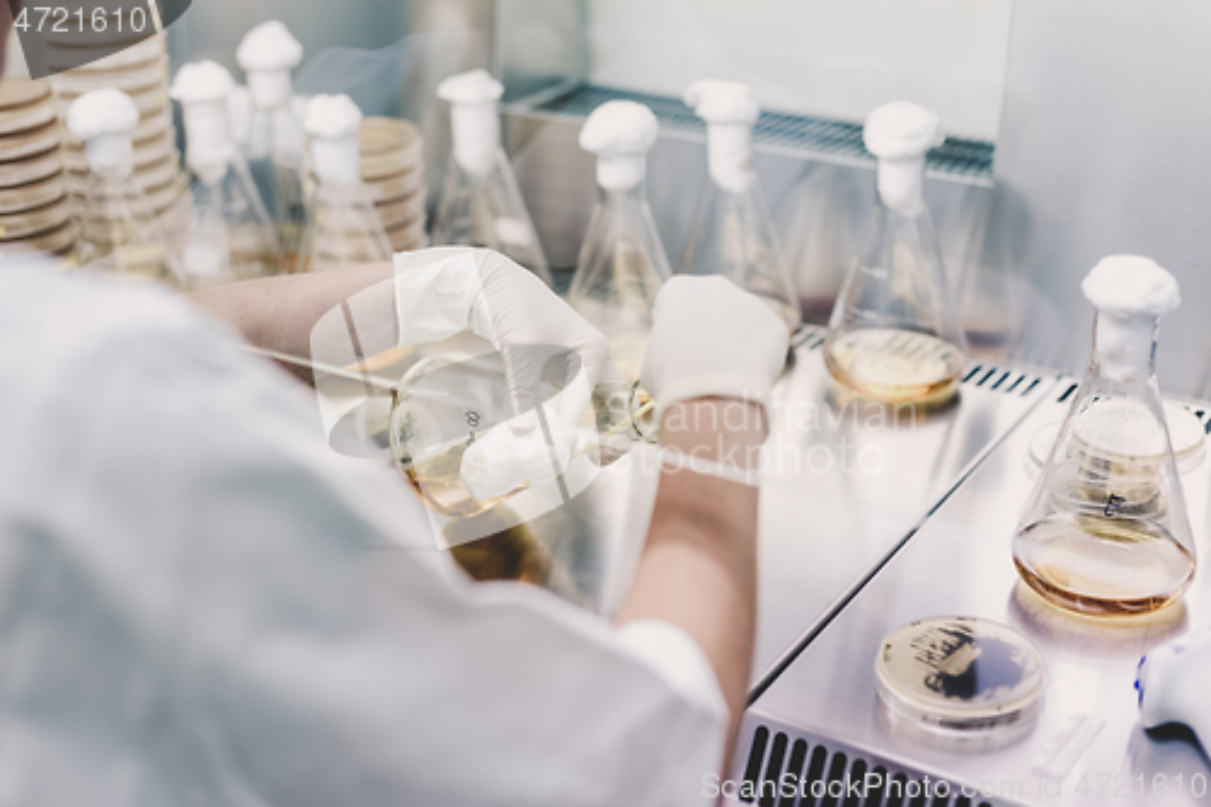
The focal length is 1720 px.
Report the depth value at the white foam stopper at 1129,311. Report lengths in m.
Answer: 0.844m
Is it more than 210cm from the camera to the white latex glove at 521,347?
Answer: No
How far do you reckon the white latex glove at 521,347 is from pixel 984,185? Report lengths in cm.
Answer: 38.9cm
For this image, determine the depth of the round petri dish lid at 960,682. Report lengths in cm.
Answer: 82.1cm
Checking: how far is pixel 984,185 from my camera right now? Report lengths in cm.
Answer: 112.9cm
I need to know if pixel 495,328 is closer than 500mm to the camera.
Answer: No
